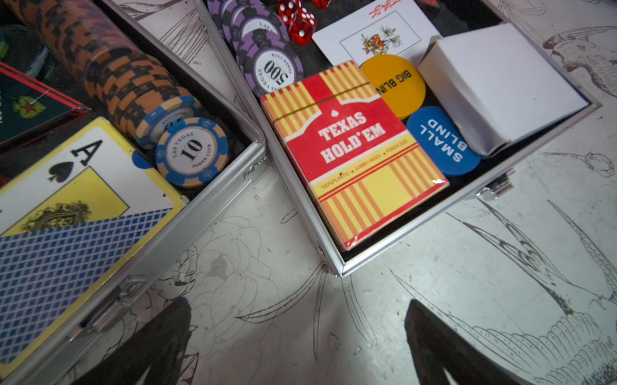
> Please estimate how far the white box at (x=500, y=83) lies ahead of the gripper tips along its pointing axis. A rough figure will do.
8 cm
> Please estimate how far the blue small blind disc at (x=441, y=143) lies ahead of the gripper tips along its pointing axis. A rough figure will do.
7 cm
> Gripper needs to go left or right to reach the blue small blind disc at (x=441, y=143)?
right
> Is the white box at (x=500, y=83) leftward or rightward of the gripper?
right
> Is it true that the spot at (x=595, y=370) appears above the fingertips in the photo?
no
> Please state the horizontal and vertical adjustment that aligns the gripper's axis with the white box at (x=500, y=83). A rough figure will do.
right by 12 cm / up by 8 cm
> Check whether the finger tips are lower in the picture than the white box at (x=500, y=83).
yes
